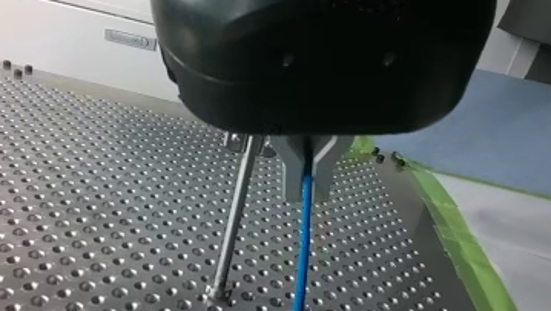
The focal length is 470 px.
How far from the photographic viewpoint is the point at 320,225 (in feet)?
1.414

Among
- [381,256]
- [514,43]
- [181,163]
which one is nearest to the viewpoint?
[381,256]

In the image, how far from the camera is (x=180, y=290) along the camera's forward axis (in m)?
0.301

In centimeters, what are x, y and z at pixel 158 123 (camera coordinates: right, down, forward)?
(-14.4, -4.0, 57.5)

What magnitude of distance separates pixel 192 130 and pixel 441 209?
12.19 inches

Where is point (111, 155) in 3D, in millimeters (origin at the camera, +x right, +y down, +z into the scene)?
(-162, 0, 459)

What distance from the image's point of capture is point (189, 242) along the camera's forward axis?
357mm

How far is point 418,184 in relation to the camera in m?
0.597

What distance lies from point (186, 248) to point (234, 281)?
0.047m

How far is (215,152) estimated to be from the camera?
0.532 meters

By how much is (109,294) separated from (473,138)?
738 millimetres

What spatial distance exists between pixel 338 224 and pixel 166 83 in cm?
79.4

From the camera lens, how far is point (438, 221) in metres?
0.503

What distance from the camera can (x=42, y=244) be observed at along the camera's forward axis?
12.21 inches

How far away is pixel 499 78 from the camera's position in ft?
3.579

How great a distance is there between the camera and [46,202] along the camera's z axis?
35.7 centimetres

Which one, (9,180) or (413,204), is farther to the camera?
(413,204)

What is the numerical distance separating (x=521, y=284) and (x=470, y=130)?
48.8cm

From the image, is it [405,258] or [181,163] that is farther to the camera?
[181,163]

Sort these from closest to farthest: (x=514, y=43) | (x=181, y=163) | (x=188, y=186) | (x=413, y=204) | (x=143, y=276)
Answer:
(x=143, y=276) < (x=188, y=186) < (x=181, y=163) < (x=413, y=204) < (x=514, y=43)

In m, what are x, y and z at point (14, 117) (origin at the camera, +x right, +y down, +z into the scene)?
(-0.273, -0.040, 0.489)

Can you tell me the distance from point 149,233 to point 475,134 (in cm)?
69.6

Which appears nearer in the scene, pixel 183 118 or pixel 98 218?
pixel 98 218
